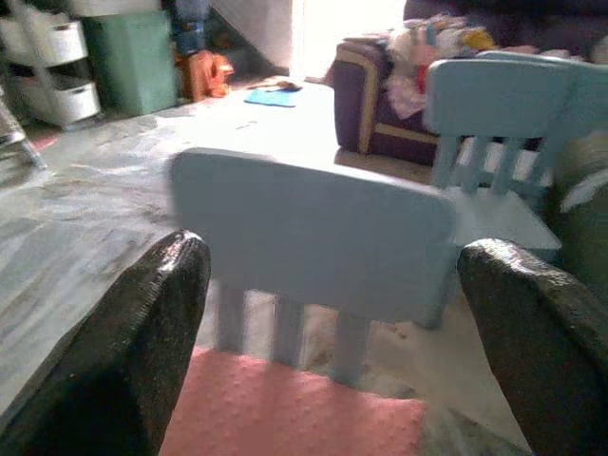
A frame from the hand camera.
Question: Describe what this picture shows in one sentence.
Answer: Two dark gripper fingers frame the back of a light blue-grey chair in a cluttered room, with a pinkish-red mat on the floor, more pale chair seating to the right and a dark purple sofa piled with fabric items behind.

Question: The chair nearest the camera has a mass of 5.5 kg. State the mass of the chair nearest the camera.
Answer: 5.5 kg

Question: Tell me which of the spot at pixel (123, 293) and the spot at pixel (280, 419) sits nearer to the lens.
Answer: the spot at pixel (123, 293)

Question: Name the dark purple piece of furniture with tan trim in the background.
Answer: A sofa or armchair

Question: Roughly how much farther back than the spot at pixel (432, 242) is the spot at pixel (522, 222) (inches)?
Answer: ~22.9in

